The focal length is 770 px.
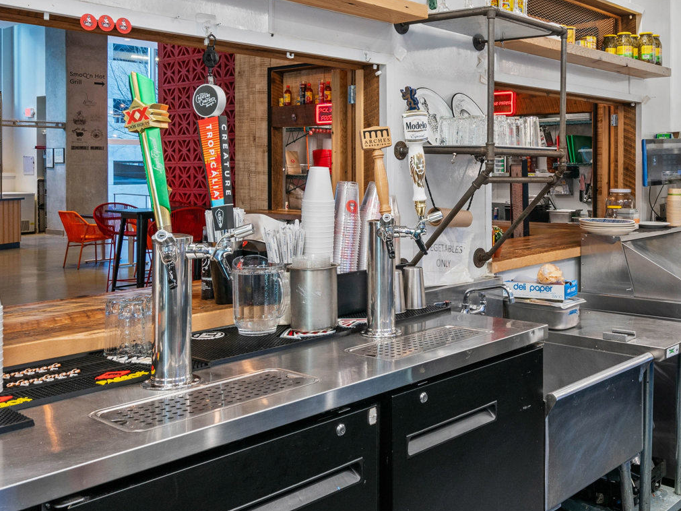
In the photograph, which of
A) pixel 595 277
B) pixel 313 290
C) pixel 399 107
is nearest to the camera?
pixel 313 290

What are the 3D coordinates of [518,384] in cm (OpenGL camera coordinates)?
(49, -34, -204)

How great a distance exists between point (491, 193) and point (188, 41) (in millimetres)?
1613

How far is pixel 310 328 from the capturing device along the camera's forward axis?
2.17 metres

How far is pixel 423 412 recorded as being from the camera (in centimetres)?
180

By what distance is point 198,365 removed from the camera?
6.25 ft

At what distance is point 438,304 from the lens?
259cm

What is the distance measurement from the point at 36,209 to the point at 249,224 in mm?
12152

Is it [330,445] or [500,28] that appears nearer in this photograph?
[330,445]

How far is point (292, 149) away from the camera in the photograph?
5.47 metres

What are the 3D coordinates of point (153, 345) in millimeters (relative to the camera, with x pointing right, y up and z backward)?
(-366, -178, -1743)

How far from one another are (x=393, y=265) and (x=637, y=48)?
2.73 m

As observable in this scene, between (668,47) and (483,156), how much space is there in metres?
2.58

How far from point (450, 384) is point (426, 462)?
0.60 ft

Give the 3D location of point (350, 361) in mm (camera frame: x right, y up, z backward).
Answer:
(41, -246, -1889)

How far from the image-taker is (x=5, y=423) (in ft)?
4.92

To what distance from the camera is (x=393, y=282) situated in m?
2.23

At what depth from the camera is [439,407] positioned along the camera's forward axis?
1838mm

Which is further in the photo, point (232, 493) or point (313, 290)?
point (313, 290)

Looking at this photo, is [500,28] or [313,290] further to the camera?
[500,28]

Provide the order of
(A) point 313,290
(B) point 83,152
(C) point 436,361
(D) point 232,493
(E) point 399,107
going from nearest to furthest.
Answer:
1. (D) point 232,493
2. (C) point 436,361
3. (A) point 313,290
4. (E) point 399,107
5. (B) point 83,152

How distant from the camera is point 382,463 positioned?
1.75 metres

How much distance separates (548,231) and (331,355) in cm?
259
